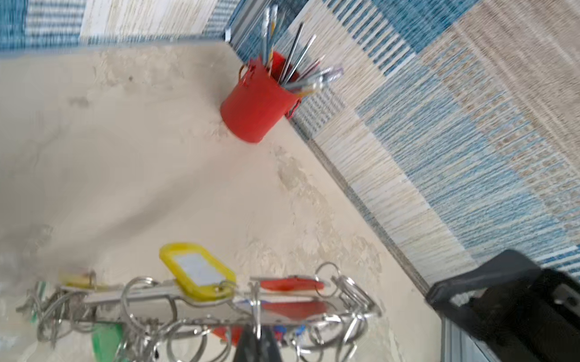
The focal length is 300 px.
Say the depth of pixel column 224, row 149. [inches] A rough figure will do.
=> Its depth is about 18 in.
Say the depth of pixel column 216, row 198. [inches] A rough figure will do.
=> Its depth is about 16 in.
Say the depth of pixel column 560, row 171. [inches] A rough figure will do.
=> Its depth is about 21 in.
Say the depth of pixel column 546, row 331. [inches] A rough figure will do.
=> Its depth is about 9 in.
